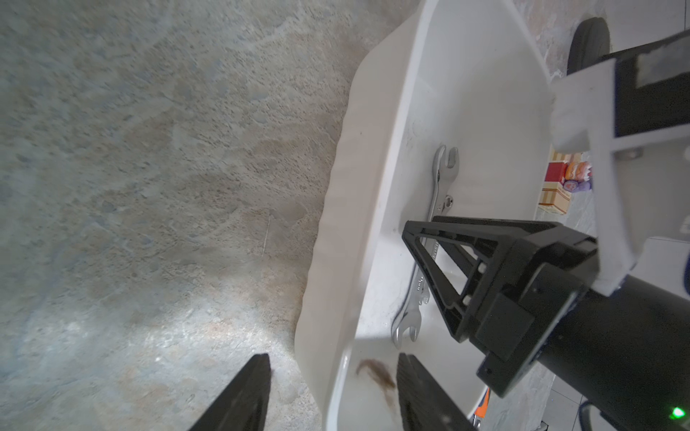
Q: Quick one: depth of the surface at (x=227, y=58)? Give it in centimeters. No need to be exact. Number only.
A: 12
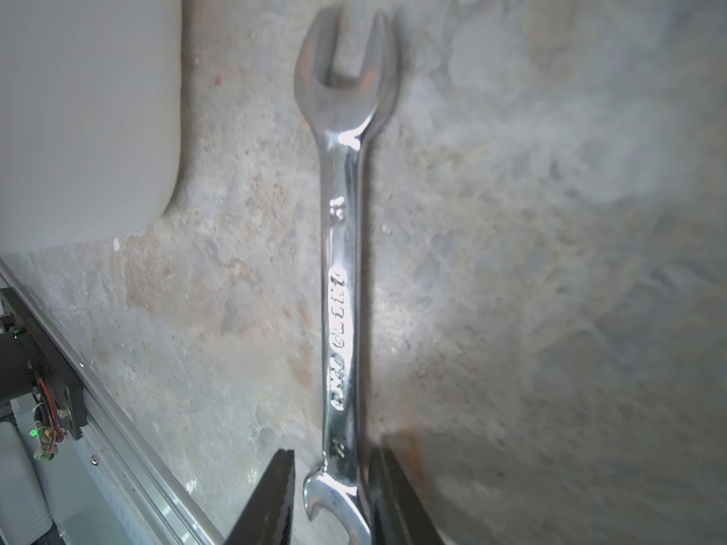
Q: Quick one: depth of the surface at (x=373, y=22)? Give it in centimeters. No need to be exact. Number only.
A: 7
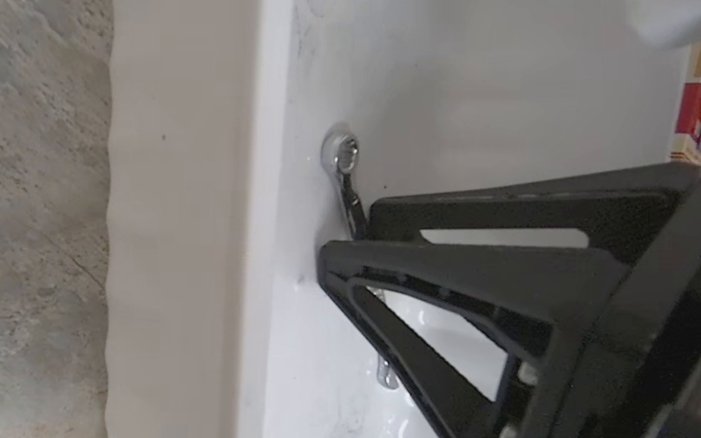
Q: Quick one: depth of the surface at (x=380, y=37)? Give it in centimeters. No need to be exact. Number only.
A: 19
